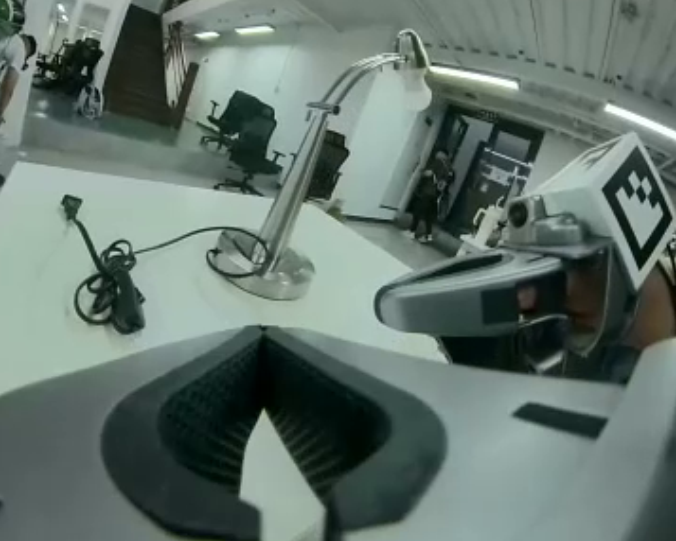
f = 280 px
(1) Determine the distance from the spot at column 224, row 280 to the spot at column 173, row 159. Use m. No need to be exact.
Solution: about 3.27m
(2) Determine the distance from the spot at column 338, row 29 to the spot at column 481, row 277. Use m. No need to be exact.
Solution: about 4.57m
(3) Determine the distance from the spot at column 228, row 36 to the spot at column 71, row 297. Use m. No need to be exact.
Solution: about 5.52m
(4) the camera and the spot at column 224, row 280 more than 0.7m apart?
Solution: no
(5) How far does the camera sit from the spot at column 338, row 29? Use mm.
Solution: about 3209mm
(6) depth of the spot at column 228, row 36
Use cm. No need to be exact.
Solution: about 359cm
